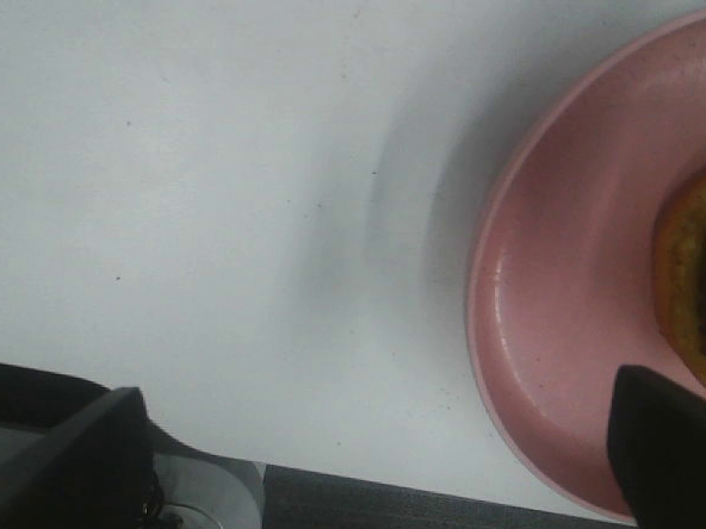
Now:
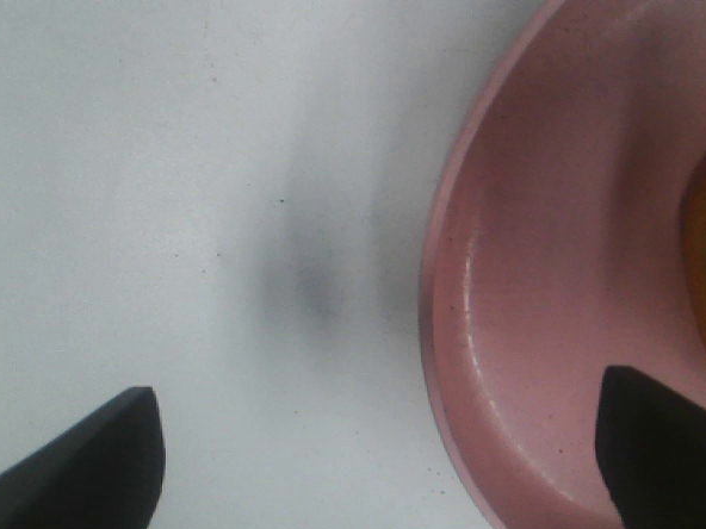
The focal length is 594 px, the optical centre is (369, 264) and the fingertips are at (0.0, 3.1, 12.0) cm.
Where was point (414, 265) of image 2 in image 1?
[462, 235]
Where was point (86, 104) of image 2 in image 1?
[245, 79]
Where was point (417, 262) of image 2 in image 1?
[467, 234]
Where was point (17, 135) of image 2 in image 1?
[188, 93]
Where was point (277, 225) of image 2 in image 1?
[365, 189]
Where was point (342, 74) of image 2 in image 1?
[435, 88]
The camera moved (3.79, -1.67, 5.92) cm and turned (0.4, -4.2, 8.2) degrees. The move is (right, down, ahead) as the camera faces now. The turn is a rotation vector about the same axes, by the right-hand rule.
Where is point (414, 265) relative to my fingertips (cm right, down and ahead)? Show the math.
Same point in image 1: (462, 235)
Lens distortion: small
Corrected for the turn = (462, 235) rotated by (-0.4, 4.2, -8.2) degrees = (502, 222)
Shift in x = 502 - 414 = 88 px
Pixels from centre = 502 - 369 = 133 px
Depth = (focal length × move right - pixels from centre × move ahead) / shift = (594 × 3.79 - 133 × 5.92) / 88 = (2251.26 - 787.36) / 88 = 1463.9 / 88 = 16.6 cm
Right of the camera = (x - centre x) × depth / focal length = (414 - 369) × 16.6 / 594 = 1.3 cm
Down from the camera = (y - centre y) × depth / focal length = (265 - 264) × 16.6 / 594 = 0.0 cm
Offset = (right, down, depth) - fingertips = (1.3, 0.0, 16.6) - (0.0, 3.1, 12.0) = (1.3, -3.1, 4.6) cm
Would the fingertips close on that exact spot? no
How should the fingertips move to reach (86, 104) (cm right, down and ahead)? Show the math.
Same point in image 1: (245, 79)
Lens distortion: small
Corrected for the turn = (245, 79) rotated by (-0.4, 4.2, -8.2) degrees = (266, 102)
Shift in x = 266 - 86 = 180 px
Pixels from centre = 266 - 369 = -103 px
Depth = (focal length × move right - pixels from centre × move ahead) / shift = (594 × 3.79 - (-103) × 5.92) / 180 = (2251.26 - (-609.76)) / 180 = 2861.02 / 180 = 15.9 cm
Right of the camera = (x - centre x) × depth / focal length = (86 - 369) × 15.9 / 594 = -7.6 cm
Down from the camera = (y - centre y) × depth / focal length = (104 - 264) × 15.9 / 594 = -4.3 cm
Offset = (right, down, depth) - fingertips = (-7.6, -4.3, 15.9) - (0.0, 3.1, 12.0) = (-7.6, -7.4, 3.9) cm
Would the fingertips close on that exact spot? no
